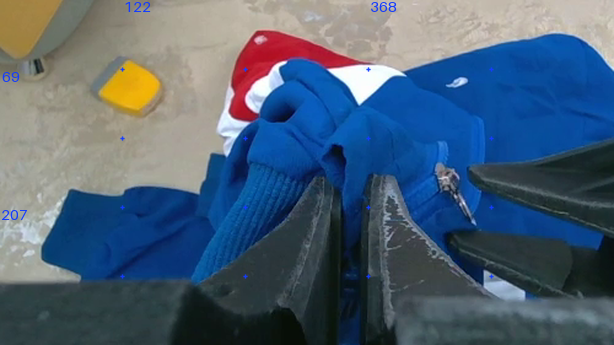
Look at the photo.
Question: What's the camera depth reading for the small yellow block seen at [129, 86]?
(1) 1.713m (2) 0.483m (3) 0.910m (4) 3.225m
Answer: 2

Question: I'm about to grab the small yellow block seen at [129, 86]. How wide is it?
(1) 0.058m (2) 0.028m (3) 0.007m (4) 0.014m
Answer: 1

